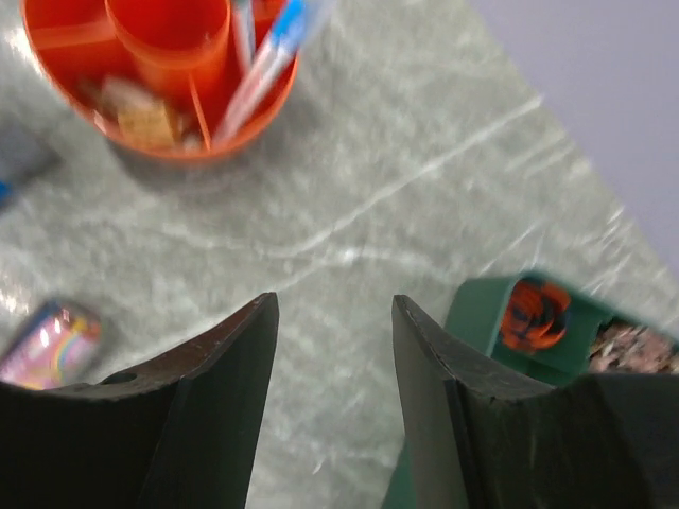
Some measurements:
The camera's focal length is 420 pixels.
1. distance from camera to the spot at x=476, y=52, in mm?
419 millimetres
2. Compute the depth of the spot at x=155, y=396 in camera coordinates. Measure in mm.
61 millimetres
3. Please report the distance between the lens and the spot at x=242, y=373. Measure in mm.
104 millimetres
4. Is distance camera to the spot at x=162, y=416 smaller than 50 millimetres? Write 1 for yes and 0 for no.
0
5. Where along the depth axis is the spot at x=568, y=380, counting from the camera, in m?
0.366 metres
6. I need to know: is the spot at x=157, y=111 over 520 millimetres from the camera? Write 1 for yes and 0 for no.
0
